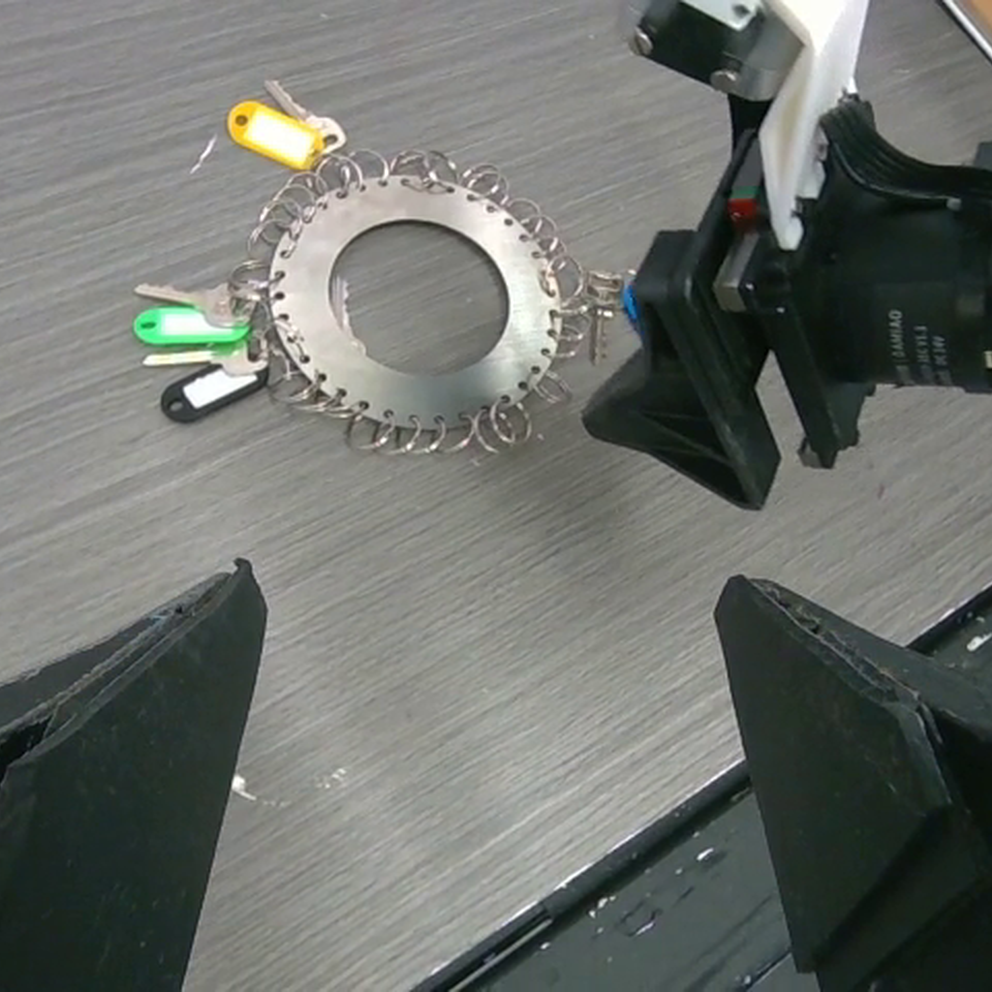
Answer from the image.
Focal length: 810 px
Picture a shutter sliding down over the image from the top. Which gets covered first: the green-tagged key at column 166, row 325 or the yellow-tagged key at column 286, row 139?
The yellow-tagged key.
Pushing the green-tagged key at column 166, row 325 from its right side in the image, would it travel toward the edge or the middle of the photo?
The edge.
